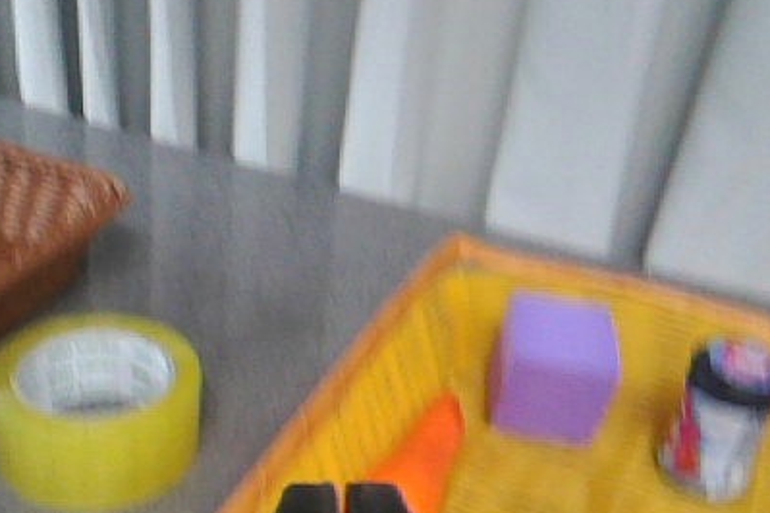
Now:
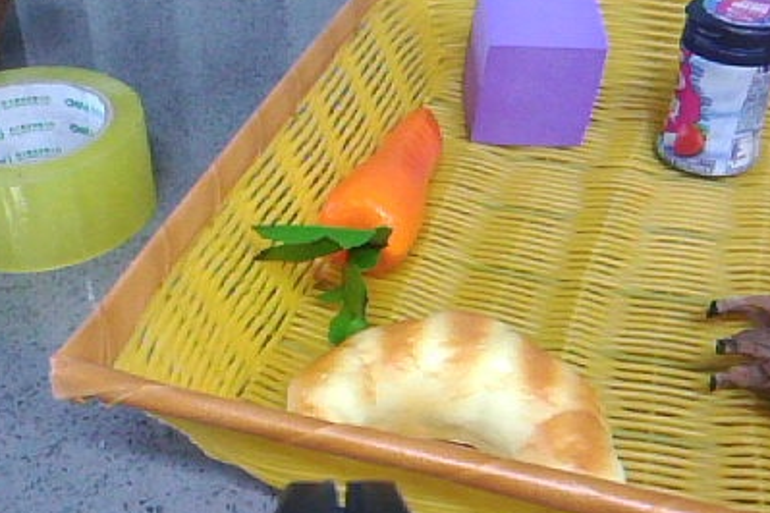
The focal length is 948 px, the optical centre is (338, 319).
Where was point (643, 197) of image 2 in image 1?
[640, 508]
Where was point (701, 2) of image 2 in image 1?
[707, 352]
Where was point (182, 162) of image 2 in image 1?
[226, 408]
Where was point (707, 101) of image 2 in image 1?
[704, 429]
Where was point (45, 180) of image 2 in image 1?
[107, 435]
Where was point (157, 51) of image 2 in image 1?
[215, 289]
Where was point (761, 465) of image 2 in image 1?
out of view
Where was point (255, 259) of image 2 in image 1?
out of view
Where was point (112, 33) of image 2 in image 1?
[178, 266]
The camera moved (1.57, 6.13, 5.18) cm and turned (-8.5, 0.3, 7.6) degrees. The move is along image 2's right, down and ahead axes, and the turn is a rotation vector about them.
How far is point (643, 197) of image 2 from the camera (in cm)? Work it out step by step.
Same point in image 1: (640, 508)
Lens distortion: small
Without the rotation = (640, 508) rotated by (8.5, -0.3, -7.6) degrees = (643, 325)
Disparity in y = 325 - 197 = 128 px
Pixels from centre = 325 - 319 = 6 px
Depth = (focal length * move down - pixels from centre * move ahead) / disparity = (948 * 6.13 - 6 * 5.18) / 128 = (5811.24 - 31.08) / 128 = 5780.16 / 128 = 45.2 cm
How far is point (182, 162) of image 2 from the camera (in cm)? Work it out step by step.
Same point in image 1: (226, 408)
Lens distortion: small
Without the rotation = (226, 408) rotated by (8.5, -0.3, -7.6) degrees = (225, 282)
Disparity in y = 282 - 162 = 120 px
Pixels from centre = 282 - 319 = -37 px
Depth = (focal length * move down - pixels from centre * move ahead) / disparity = (948 * 6.13 - (-37) * 5.18) / 120 = (5811.24 - (-191.66)) / 120 = 6002.9 / 120 = 50.0 cm
